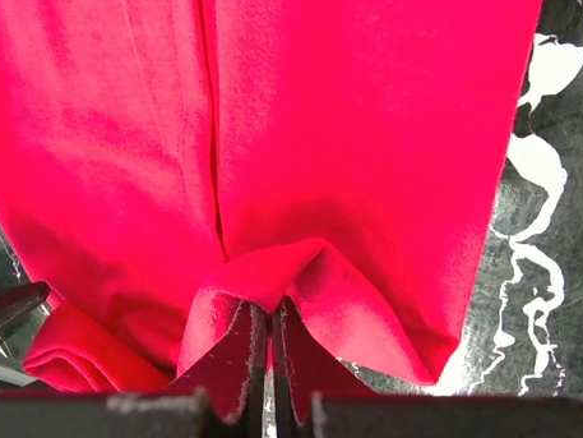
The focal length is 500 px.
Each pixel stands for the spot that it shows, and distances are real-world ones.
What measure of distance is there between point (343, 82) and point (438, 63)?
0.092 feet

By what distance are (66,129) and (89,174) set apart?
0.020 metres

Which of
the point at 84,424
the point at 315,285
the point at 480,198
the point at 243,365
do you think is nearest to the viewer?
the point at 84,424

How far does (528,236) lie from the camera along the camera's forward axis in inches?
6.42

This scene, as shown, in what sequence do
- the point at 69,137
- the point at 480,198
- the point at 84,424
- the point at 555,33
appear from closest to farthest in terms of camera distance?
the point at 84,424 → the point at 555,33 → the point at 480,198 → the point at 69,137

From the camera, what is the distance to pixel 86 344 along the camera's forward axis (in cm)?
21.8

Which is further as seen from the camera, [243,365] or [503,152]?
[503,152]

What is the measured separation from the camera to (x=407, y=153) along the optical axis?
0.160m

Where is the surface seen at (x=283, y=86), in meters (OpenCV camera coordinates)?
(-0.003, -0.042, 0.160)

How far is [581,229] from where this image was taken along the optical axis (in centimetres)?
15.6

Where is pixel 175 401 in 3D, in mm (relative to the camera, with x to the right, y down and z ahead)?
(-8, 12, 33)

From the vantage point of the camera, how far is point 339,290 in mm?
178

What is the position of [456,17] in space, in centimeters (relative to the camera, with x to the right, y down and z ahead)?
(4.4, -5.4, 13.8)

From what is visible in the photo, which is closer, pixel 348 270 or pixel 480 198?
pixel 480 198

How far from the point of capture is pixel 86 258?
22.7 cm

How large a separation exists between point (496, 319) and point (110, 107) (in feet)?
0.534

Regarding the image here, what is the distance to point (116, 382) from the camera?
21.2 cm

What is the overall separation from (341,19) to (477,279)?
9.8 cm

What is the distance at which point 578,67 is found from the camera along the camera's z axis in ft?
0.447

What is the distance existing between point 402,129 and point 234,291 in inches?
2.83

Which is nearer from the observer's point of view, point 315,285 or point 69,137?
point 315,285

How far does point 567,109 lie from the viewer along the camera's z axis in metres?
0.142

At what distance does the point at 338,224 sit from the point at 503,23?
0.079 meters
